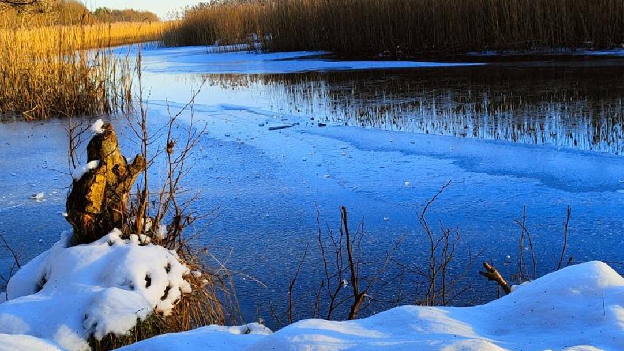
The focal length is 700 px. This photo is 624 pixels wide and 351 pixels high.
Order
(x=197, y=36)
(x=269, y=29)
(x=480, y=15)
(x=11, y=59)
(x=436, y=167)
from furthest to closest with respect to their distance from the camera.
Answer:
(x=197, y=36), (x=269, y=29), (x=480, y=15), (x=11, y=59), (x=436, y=167)

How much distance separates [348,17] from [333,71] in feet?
13.3

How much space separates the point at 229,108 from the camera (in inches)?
383

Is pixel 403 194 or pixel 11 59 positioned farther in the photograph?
pixel 11 59

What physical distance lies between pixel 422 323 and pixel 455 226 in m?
1.86

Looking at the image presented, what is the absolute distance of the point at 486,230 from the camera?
410 cm

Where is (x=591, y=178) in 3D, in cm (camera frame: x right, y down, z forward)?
(197, 2, 495)

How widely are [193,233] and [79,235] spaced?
1.02m

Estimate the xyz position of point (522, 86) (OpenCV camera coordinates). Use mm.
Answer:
(2751, -1151, 9241)

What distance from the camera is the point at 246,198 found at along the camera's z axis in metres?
5.12

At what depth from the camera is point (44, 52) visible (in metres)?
10.6

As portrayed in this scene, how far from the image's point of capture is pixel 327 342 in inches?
83.9

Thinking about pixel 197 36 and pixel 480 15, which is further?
pixel 197 36

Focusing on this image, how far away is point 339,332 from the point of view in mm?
2313

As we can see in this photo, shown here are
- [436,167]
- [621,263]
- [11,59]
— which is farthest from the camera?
[11,59]

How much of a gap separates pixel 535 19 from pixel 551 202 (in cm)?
987

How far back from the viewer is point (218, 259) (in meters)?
3.71

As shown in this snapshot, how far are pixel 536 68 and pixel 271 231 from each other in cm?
791

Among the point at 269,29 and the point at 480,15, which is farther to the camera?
the point at 269,29

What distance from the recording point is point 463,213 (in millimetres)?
4421

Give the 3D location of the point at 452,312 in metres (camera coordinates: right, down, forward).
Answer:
(0.51, 0.50, 2.53)

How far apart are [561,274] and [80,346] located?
1.91m

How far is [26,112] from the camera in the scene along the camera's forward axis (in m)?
9.74
